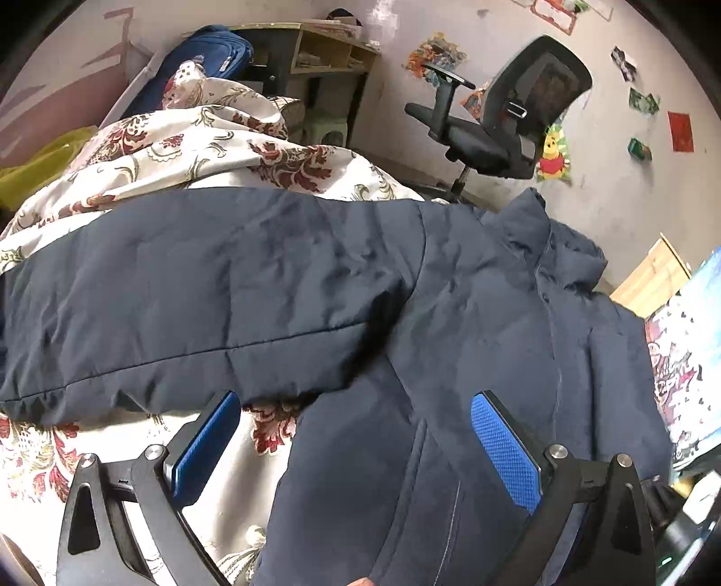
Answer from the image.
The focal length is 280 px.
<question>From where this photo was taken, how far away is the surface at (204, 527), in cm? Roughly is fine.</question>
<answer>11 cm</answer>
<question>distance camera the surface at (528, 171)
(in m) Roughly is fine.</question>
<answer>0.79 m</answer>
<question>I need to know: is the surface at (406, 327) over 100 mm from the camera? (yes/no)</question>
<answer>yes</answer>
